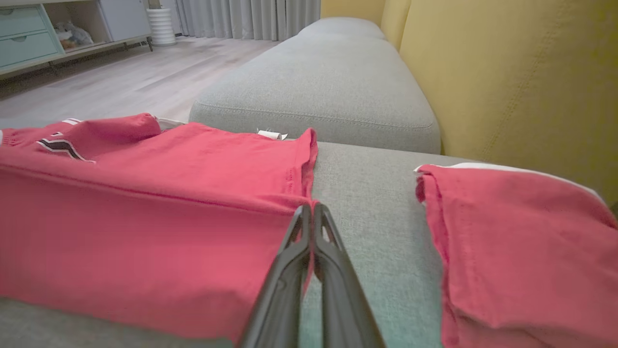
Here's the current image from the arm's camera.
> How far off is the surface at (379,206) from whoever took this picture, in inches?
around 8.1 in
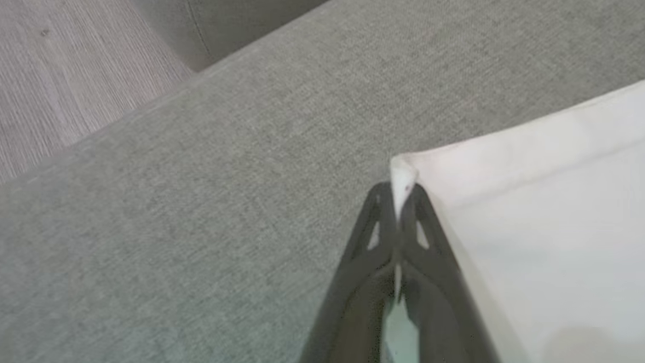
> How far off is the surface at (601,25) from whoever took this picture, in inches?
around 4.9 in
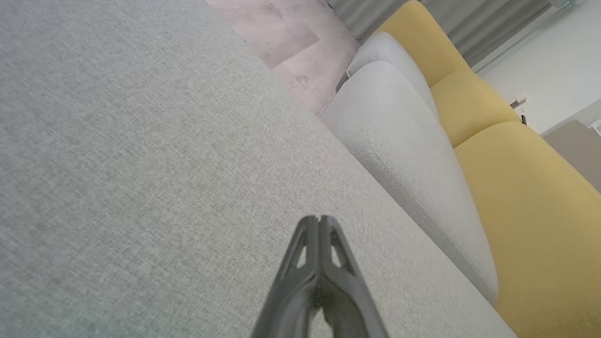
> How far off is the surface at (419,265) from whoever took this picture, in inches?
around 13.3 in
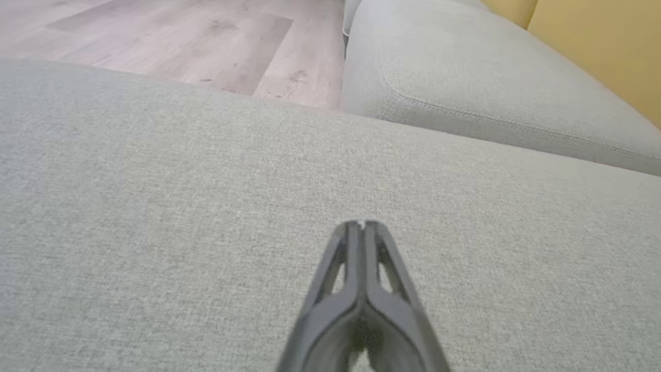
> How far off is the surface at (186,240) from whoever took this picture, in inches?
around 9.0 in
